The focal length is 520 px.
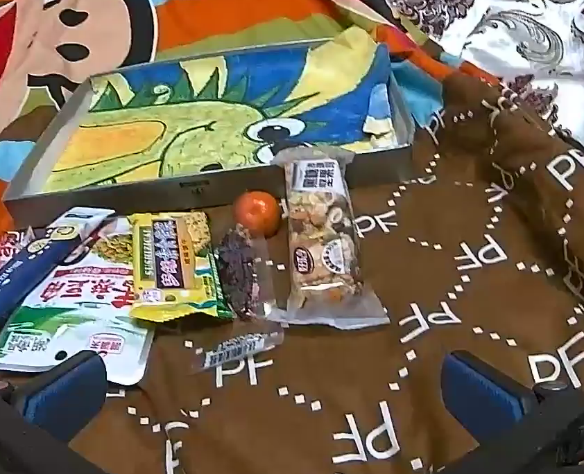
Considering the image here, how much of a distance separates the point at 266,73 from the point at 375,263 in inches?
13.22

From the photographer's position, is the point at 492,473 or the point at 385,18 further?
the point at 385,18

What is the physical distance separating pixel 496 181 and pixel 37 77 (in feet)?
1.81

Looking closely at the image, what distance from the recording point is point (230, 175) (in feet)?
1.25

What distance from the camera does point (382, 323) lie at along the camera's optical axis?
0.850ft

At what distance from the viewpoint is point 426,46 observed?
548 millimetres

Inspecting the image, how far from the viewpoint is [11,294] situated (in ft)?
0.95

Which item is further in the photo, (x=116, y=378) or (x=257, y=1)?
(x=257, y=1)

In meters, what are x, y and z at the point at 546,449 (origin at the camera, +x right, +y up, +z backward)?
(0.039, -0.032, -0.068)

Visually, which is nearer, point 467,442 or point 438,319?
point 467,442

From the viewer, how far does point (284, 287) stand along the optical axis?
0.986 ft

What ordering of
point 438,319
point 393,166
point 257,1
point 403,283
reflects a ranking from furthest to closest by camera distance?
point 257,1, point 393,166, point 403,283, point 438,319

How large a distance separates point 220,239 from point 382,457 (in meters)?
0.21

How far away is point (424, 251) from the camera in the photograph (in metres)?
0.31

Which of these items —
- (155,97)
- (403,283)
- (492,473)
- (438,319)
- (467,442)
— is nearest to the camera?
(492,473)

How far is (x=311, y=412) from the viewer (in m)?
0.22

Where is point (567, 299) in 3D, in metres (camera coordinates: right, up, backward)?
(0.142, -0.032, -0.238)

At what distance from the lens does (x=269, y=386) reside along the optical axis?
241 mm

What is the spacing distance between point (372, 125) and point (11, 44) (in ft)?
1.70

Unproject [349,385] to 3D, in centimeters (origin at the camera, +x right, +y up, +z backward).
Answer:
(2.7, -6.9, -23.4)

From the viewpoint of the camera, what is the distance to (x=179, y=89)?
0.57 metres

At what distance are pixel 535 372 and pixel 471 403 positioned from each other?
0.12 m

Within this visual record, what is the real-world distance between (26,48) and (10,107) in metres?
0.11
